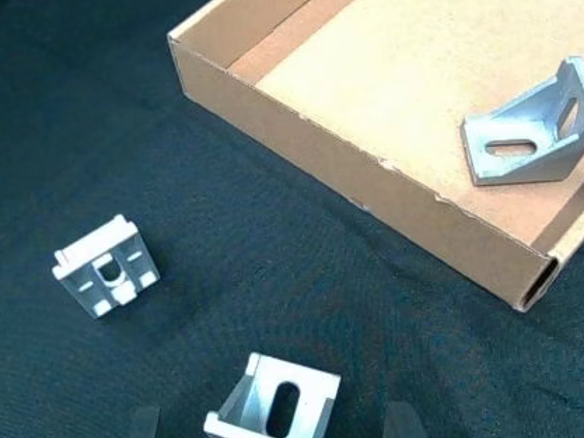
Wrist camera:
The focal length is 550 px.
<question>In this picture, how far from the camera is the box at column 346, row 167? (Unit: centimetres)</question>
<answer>~24.2cm</answer>
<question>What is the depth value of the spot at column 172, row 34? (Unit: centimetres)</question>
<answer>~26.8cm</answer>
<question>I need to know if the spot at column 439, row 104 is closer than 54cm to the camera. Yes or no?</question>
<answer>yes</answer>
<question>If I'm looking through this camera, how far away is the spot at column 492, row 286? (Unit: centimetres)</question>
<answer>~22.8cm</answer>
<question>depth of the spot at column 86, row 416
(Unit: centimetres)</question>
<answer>~20.8cm</answer>
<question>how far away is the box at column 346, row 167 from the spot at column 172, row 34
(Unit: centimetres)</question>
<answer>~10.9cm</answer>
